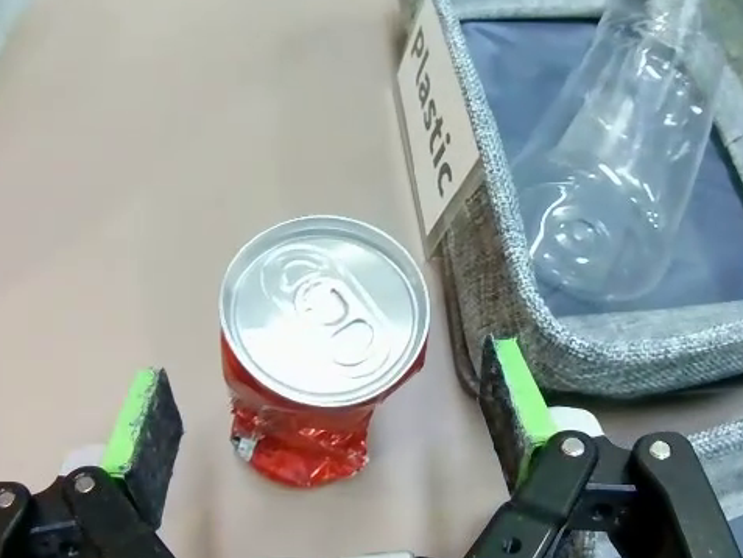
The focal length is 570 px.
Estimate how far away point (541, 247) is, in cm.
25.3
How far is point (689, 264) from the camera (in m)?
0.249
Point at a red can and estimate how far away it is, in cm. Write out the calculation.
Pixel: (324, 303)
Edges: (221, 352), (424, 352)
Size in the image = 424 - 221 = 203 px
True size ≈ 4.8 cm
Depth = focal length × true size / size in the image = 570 × 4.8 / 203 = 13.5 cm
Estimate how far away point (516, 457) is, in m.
0.103
